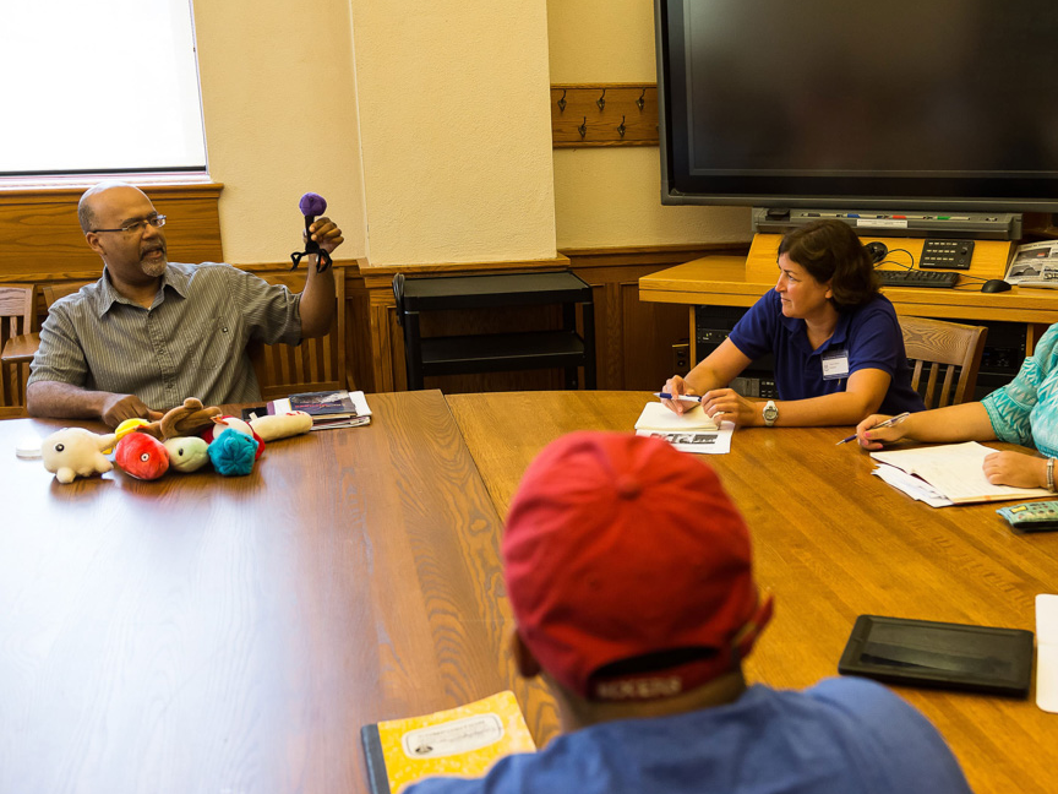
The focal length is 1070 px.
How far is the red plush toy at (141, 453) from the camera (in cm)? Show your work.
Endpoints: (114, 456), (169, 456)
Physical size ≈ 10.4 cm
Apparent size = 169 - 114 = 55 px
Distance = focal length × physical size / apparent size = 1070 × 10.4 / 55 = 202.3 cm
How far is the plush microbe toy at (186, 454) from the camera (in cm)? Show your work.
Endpoints: (164, 445), (208, 445)
Physical size ≈ 8.5 cm
Apparent size = 208 - 164 = 44 px
Distance = focal length × physical size / apparent size = 1070 × 8.5 / 44 = 206.7 cm
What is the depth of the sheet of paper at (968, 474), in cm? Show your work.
Endpoints: (871, 455), (1055, 495)
Physical size ≈ 34.6 cm
Apparent size = √((1055 - 871)² + (495 - 455)²) = 188 px
Distance = focal length × physical size / apparent size = 1070 × 34.6 / 188 = 196.9 cm
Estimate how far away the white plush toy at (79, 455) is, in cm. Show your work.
Endpoints: (41, 445), (114, 445)
Physical size ≈ 13.9 cm
Apparent size = 114 - 41 = 73 px
Distance = focal length × physical size / apparent size = 1070 × 13.9 / 73 = 203.7 cm
